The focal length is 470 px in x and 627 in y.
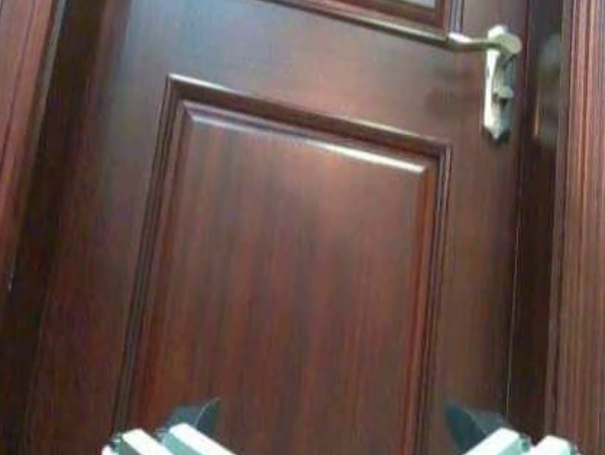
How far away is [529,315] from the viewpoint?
0.689m

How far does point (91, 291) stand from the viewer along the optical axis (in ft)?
2.306

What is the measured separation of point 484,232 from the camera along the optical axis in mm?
759

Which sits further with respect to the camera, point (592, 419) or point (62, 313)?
point (62, 313)

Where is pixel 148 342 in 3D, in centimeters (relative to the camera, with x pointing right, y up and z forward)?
(-23.0, -13.0, 70.1)

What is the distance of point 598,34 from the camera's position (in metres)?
0.690

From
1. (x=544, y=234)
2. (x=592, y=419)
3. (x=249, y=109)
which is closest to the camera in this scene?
(x=592, y=419)

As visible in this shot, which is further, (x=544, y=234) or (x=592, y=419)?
(x=544, y=234)

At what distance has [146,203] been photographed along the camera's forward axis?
2.397 feet

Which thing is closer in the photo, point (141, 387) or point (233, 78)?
point (141, 387)

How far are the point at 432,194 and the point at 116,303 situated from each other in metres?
0.508

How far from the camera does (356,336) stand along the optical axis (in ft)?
2.374

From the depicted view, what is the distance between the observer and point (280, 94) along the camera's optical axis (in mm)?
771

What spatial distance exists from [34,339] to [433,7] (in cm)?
74.5

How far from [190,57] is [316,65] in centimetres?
20.4

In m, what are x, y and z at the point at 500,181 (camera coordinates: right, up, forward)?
(0.326, 0.056, 0.773)

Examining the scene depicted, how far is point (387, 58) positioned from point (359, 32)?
57 millimetres

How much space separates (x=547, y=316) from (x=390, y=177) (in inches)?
10.98

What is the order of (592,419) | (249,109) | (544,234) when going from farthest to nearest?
(249,109) > (544,234) > (592,419)

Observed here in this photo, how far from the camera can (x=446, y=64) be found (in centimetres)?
79.9

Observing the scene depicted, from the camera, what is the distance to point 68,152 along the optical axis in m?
0.712

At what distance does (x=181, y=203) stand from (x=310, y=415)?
0.314 metres

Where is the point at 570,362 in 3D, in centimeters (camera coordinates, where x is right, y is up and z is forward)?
(35.6, -13.5, 60.8)
